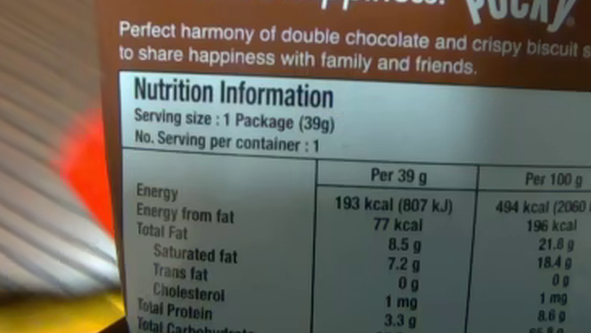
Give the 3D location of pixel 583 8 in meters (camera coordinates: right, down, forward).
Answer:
(0.037, -0.020, 0.062)

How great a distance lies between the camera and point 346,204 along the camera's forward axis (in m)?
0.070

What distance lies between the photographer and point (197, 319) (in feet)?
0.246

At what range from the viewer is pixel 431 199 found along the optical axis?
68 mm

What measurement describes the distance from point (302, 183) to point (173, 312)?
2.5cm

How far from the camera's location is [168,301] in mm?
75

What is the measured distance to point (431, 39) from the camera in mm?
65

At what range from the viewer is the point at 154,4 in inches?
2.70

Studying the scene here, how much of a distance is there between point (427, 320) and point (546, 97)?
34 millimetres

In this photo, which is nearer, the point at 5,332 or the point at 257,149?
the point at 257,149

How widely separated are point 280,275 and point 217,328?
0.46 inches

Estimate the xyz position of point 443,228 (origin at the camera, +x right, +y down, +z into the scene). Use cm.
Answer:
(2.0, 0.8, 6.9)

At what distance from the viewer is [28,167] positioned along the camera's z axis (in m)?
0.240

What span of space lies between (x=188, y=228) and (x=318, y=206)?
18 millimetres

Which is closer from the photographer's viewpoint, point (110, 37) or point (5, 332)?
point (110, 37)

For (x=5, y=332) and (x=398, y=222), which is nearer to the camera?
(x=398, y=222)

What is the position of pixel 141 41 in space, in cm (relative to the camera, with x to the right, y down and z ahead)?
(-1.9, -1.6, 7.0)

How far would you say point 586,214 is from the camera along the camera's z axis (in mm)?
68

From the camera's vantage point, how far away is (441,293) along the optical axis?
71 mm
